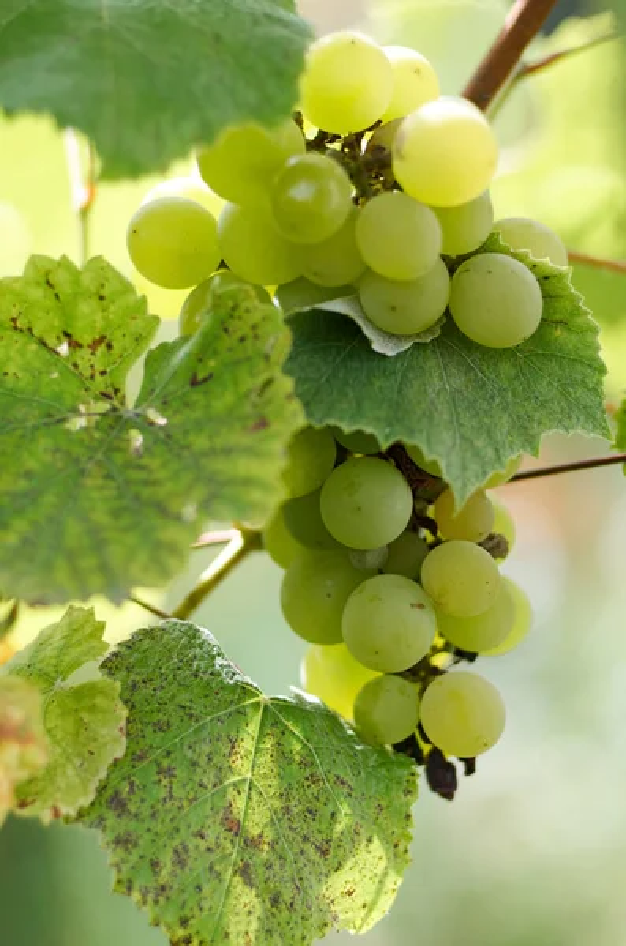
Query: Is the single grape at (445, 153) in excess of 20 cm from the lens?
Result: Yes.
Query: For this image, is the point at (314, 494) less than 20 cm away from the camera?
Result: No.
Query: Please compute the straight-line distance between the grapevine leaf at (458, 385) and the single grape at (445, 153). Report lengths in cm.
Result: ~3.8 cm.
